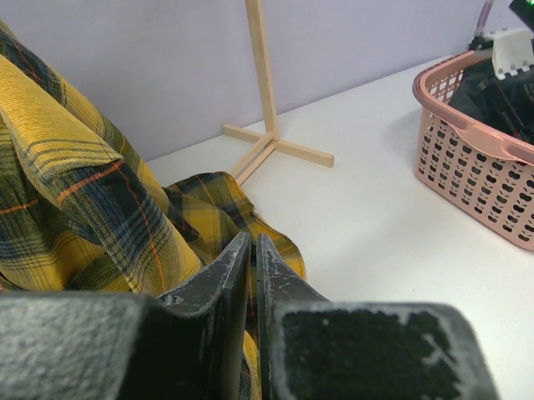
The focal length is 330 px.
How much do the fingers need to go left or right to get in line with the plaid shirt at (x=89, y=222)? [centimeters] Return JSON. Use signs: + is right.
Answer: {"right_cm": -6.9}
